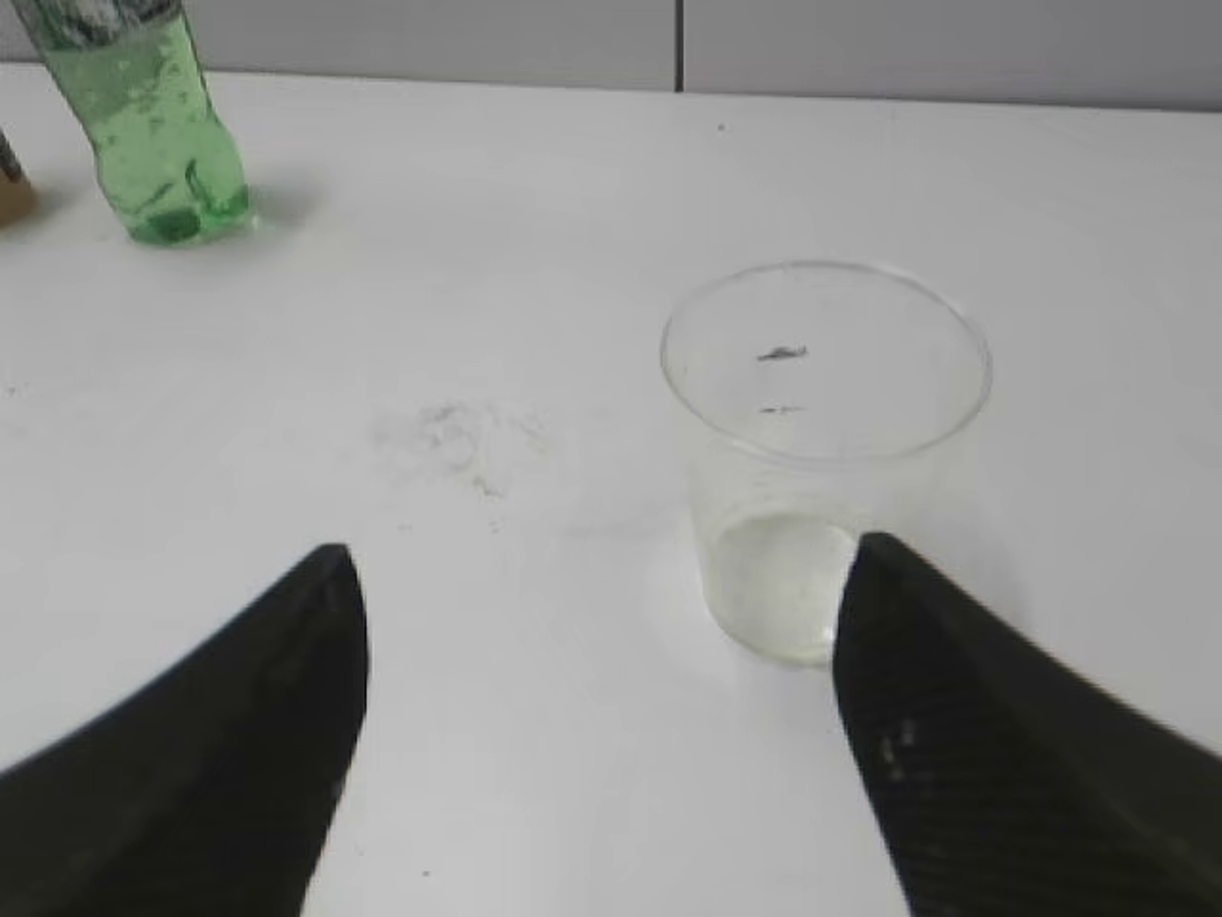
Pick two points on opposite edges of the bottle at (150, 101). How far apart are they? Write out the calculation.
True size ~ 5.2 cm
Edge pixels: (87, 131), (203, 77)
Size in pixels = sqrt((203 - 87)**2 + (131 - 77)**2) = 128 px
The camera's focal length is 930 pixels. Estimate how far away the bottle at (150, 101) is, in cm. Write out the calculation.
Distance = focal length * true size / size in pixels = 930 * 5.2 / 128 = 37.8 cm
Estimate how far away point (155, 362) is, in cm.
36.8
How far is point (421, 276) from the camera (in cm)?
40.0
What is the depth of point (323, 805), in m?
0.104
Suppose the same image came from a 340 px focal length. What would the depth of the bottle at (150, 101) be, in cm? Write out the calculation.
Distance = focal length * true size / size in pixels = 340 * 5.2 / 128 = 13.8 cm
